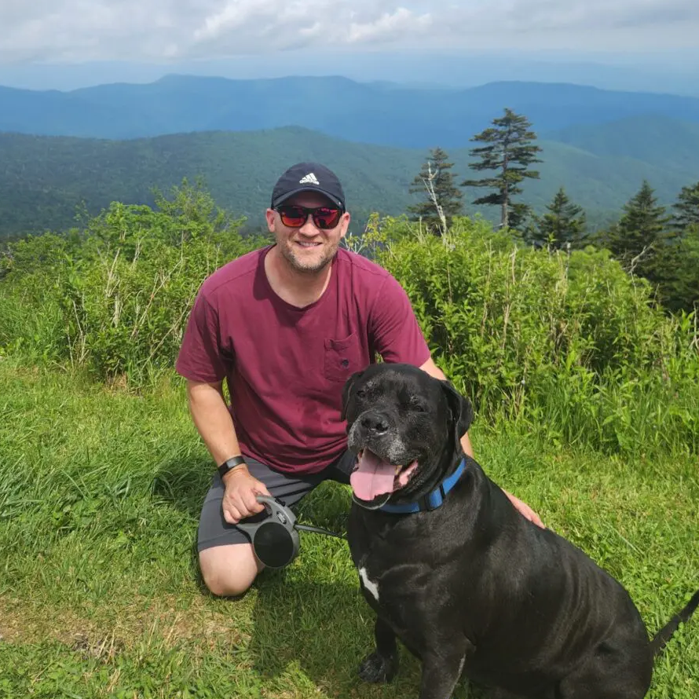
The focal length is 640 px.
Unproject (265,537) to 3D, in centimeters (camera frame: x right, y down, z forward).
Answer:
(-39, 88, 298)

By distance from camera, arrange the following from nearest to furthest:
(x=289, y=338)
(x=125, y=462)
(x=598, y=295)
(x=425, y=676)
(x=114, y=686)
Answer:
1. (x=425, y=676)
2. (x=114, y=686)
3. (x=289, y=338)
4. (x=125, y=462)
5. (x=598, y=295)

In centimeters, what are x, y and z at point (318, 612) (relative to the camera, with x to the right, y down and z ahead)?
(-15, 125, 303)

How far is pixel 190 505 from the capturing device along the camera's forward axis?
3649mm

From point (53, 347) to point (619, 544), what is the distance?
474 cm

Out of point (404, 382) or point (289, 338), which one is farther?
point (289, 338)

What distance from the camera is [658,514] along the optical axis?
376 cm

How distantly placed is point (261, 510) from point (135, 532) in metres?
0.85

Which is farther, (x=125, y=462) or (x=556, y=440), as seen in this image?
(x=556, y=440)

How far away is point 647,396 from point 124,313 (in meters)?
4.25

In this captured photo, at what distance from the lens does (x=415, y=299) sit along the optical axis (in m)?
5.36

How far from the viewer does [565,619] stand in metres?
2.26

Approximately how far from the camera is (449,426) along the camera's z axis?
2.20 metres

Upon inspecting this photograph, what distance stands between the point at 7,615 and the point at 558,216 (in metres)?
59.7

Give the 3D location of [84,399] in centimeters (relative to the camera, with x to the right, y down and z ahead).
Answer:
(-206, 39, 494)

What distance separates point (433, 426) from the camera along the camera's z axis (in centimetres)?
213

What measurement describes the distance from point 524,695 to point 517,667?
226mm

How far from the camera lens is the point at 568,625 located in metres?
2.26

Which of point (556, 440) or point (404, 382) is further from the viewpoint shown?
point (556, 440)

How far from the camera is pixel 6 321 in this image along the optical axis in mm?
6408

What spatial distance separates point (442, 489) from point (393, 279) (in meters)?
1.39

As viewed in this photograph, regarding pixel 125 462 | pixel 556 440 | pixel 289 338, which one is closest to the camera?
pixel 289 338

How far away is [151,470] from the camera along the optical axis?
3766 mm
